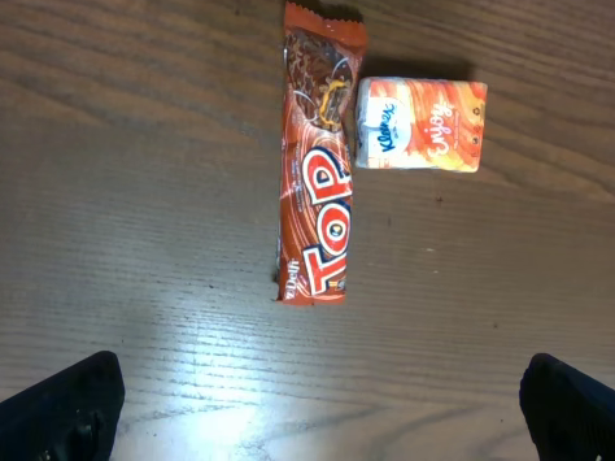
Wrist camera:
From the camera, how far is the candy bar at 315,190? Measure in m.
The range from the camera to the candy bar at 315,190 is 0.249 meters.
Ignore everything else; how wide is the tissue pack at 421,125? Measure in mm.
The tissue pack at 421,125 is approximately 50 millimeters in width.
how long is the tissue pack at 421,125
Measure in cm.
Judging from the image, the tissue pack at 421,125 is about 7.5 centimeters long.
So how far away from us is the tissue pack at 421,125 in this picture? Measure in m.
Seen from the camera, the tissue pack at 421,125 lies at a depth of 0.241 meters.
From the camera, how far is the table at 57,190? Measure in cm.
The estimated depth of the table at 57,190 from the camera is 24.2 centimeters.
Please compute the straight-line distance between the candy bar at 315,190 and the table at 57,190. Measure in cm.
Measured in 3D, the distance from the candy bar at 315,190 to the table at 57,190 is 14.9 centimeters.
